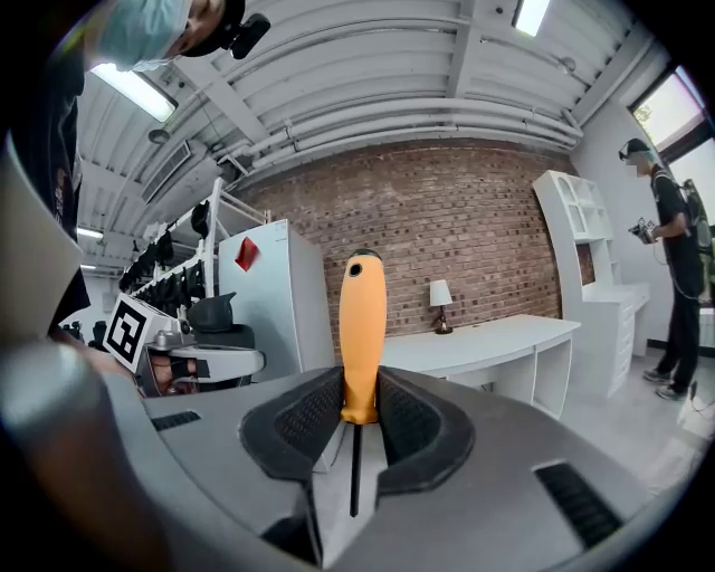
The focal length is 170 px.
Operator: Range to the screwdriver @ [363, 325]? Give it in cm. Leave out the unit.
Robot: 10.0
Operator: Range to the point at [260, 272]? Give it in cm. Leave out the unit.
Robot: 81.5
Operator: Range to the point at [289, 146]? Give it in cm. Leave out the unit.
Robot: 128.5
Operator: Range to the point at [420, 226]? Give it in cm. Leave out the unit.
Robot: 132.2
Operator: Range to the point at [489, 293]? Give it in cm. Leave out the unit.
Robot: 119.6
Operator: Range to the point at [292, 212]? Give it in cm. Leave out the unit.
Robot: 152.8
